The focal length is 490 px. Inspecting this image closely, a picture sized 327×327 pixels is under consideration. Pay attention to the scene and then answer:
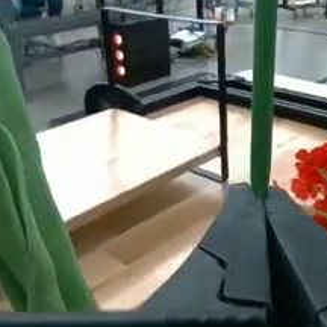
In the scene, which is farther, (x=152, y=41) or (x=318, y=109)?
(x=152, y=41)

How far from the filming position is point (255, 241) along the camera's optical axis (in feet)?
0.256

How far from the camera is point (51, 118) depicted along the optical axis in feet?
10.822

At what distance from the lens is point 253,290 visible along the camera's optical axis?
0.208ft

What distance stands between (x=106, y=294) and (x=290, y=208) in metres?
0.336

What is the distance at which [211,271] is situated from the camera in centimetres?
6.8

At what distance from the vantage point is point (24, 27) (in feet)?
11.541

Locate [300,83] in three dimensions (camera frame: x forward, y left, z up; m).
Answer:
(0.866, -0.250, 0.145)

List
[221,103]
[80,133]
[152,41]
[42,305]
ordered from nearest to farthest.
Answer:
[42,305]
[221,103]
[80,133]
[152,41]

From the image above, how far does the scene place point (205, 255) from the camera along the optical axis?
2.89 inches

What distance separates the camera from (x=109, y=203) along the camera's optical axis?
1.481 ft

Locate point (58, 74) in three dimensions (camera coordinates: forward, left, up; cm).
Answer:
(419.9, 87.1, 74.8)

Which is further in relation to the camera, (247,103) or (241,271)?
(247,103)

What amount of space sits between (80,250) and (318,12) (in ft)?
17.541

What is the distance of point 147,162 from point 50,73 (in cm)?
393.0

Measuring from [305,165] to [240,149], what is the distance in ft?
0.537

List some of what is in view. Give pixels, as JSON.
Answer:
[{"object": "green stem", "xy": [270, 18]}]

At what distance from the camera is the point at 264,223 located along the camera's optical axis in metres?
0.087
